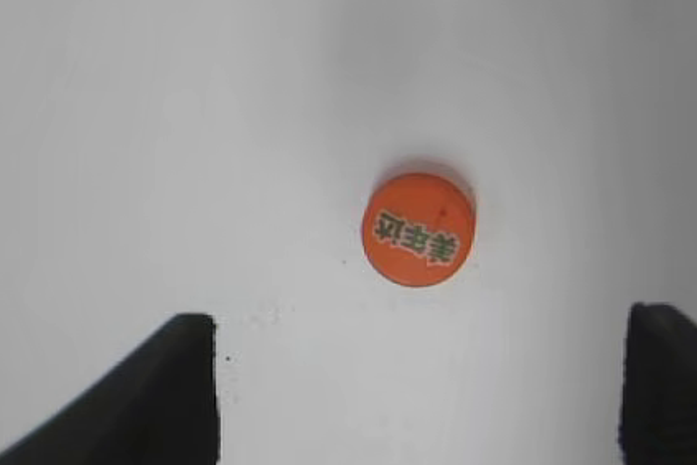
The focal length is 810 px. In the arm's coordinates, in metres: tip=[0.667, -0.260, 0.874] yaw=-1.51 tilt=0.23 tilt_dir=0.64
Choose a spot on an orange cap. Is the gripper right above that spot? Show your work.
Orange cap: pixel (417, 228)
Where the gripper would land: (458, 227)
Gap right in the picture ~ -0.010 m
Gap up in the picture ~ 0.001 m
Picture right, in the arm's axes = (cos(yaw), sin(yaw)) = (cos(-1.51), sin(-1.51)) = (0.061, -0.998)
Picture up, in the arm's axes = (-sin(yaw), cos(yaw)) = (0.998, 0.061)
Move = gap right * picture right + gap up * picture up = -0.010 * (0.061, -0.998) + 0.001 * (0.998, 0.061) = (0.000, 0.010) m
New position = tip + move = (0.667, -0.260) + (0.000, 0.010) = (0.667, -0.250) m
Distance to move = sqrt(0.000**2 + 0.010**2) = 0.010 m
Lined up (within 0.02 m)? 0.010 < 0.02, so yes
